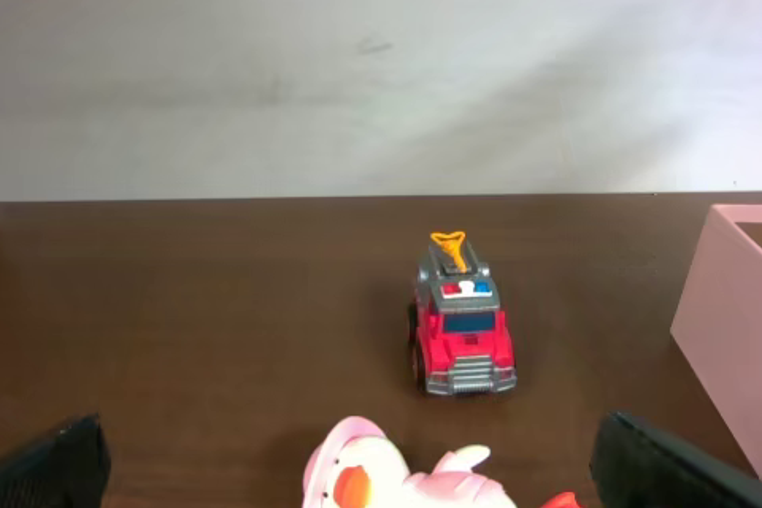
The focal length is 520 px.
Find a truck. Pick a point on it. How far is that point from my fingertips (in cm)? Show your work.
Where the fingertips would meet: pixel (349, 440), depth ≈ 9.5 cm
Truck: pixel (459, 338), depth ≈ 32.6 cm
Forward = object depth − fingertip depth = 32.6 − 9.5 = 23.1 cm
Right of the fingertips ≈ 6.7 cm
Down from the fingertips ≈ 1.7 cm
Distance = √(forward² + right² + down²) = √(23.1² + 6.7² + 1.7²) = 24.1 cm
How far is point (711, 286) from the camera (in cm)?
32.0
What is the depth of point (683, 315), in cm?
36.0
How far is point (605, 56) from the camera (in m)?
0.532
